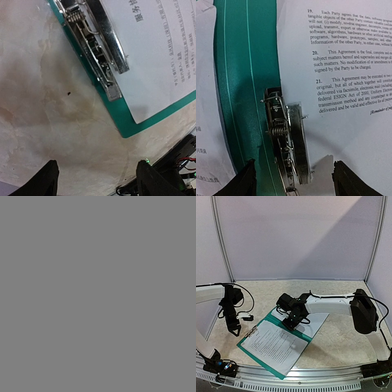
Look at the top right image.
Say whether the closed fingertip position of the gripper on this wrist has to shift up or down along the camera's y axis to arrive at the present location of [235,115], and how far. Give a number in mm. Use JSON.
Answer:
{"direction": "up", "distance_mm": 38}

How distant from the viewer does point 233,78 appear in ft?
0.332

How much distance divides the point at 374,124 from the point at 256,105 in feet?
0.364

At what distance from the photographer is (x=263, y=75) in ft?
0.338

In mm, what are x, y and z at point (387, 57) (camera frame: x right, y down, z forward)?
(95, -41, 116)

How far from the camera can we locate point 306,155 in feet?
0.337

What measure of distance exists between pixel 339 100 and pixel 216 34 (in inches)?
4.70

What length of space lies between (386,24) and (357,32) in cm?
4.7

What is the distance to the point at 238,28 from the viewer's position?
0.326 feet

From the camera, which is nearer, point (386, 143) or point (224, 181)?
point (224, 181)

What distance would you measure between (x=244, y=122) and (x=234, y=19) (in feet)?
0.285

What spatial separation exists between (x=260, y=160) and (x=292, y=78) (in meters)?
0.072

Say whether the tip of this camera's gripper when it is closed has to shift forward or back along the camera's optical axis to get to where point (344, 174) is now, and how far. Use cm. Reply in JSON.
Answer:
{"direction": "back", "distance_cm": 1.8}

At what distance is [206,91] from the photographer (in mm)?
100

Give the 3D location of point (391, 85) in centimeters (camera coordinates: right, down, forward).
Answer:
(9.9, -1.3, 11.7)

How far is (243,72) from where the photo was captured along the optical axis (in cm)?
10.2

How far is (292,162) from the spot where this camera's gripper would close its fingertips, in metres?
0.007

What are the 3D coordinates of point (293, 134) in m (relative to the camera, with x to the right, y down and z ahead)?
(0.000, 0.027, 0.099)

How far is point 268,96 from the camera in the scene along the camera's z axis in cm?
9.8

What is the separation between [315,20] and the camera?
109mm

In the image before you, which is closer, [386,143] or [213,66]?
[213,66]

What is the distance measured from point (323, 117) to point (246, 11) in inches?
4.38

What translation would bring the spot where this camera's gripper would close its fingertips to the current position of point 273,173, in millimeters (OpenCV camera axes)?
(-18, 12, 13)

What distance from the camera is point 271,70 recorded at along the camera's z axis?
0.104 meters
